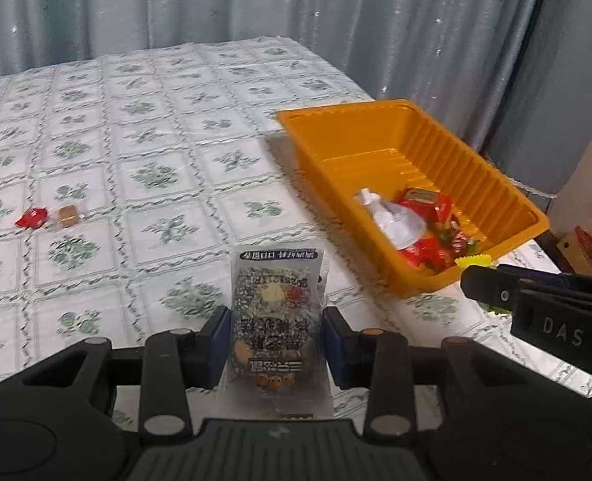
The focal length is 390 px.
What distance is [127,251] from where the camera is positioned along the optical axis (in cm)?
34.3

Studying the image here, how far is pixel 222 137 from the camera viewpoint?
0.489 metres

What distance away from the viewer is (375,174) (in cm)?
48.2

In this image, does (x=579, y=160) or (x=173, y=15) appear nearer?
(x=173, y=15)

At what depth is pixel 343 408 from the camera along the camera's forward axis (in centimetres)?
26.3

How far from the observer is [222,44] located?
29.52 inches

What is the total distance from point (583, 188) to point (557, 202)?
0.141 meters

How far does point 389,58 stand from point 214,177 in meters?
0.779

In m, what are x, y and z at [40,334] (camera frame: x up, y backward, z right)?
(-0.082, -0.266, -0.211)

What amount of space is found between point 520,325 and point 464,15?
1.298m

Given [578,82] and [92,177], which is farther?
[578,82]

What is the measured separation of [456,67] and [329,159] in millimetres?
1014

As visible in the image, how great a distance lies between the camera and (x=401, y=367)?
84 mm

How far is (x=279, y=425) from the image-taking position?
62 millimetres

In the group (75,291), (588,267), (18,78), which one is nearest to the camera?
(75,291)

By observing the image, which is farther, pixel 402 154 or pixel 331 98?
pixel 331 98

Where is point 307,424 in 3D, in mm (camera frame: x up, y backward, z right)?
(-33, -63, 2)

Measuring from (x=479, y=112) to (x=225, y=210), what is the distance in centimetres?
128.0

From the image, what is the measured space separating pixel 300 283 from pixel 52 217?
329 millimetres

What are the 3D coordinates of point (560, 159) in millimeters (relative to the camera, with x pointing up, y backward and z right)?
(279, -1146, 964)

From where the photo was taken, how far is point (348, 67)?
1050mm

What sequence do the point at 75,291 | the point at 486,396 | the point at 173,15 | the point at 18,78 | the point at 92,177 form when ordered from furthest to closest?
the point at 173,15
the point at 18,78
the point at 92,177
the point at 75,291
the point at 486,396

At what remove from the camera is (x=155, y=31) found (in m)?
0.703
